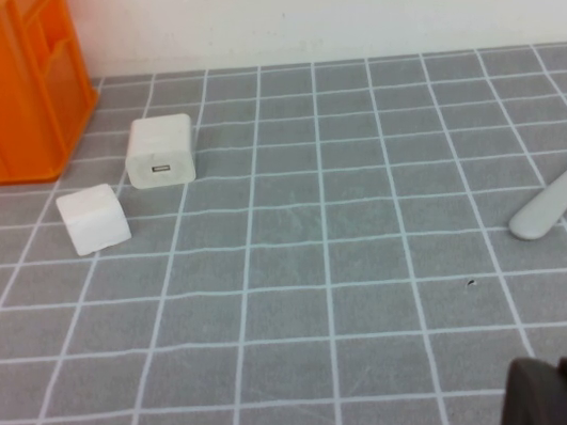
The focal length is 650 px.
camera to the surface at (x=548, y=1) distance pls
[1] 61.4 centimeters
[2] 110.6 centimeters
[1] 61.4 centimeters
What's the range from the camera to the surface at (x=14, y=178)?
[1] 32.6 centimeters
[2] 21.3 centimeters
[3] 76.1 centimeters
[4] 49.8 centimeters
[4] 49.8 centimeters
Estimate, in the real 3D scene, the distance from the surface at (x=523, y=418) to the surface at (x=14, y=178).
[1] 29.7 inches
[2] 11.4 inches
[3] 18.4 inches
[3] 18.4 inches
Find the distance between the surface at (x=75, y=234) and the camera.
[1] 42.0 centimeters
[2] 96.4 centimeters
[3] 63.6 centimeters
[1] 42.0 centimeters
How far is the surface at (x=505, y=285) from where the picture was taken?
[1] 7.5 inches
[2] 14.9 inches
[2] 14.9 inches
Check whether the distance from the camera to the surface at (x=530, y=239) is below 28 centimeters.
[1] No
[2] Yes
[1] No
